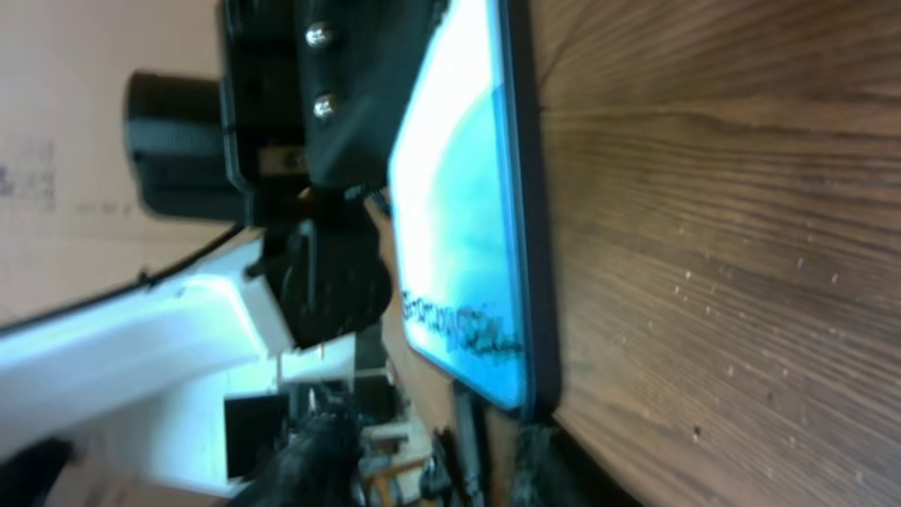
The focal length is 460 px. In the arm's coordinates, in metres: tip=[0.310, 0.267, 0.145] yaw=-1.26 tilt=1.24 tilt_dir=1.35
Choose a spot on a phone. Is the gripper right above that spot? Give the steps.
Phone: at (465, 166)
Going straight down, the gripper lands at: (882, 370)
Offset right in the picture ≈ 0.009 m (measured in the arm's xy plane; from this camera angle, the point appears left of the landing spot)
Offset up in the picture ≈ 0.051 m
Picture right, in the arm's axes = (cos(yaw), sin(yaw)) = (cos(-1.26), sin(-1.26)) = (0.306, -0.952)
Picture up, in the arm's axes = (-sin(yaw), cos(yaw)) = (0.952, 0.306)
Move = offset right × picture right + offset up × picture up = 0.009 × (0.306, -0.952) + 0.051 × (0.952, 0.306) = (0.051, 0.007) m
New position = tip + move = (0.310, 0.267) + (0.051, 0.007) = (0.361, 0.274) m
Distance to move = √(0.051² + 0.007²) = 0.051 m
Lined up (within 0.02 m)? 0.051 ≥ 0.02, so no
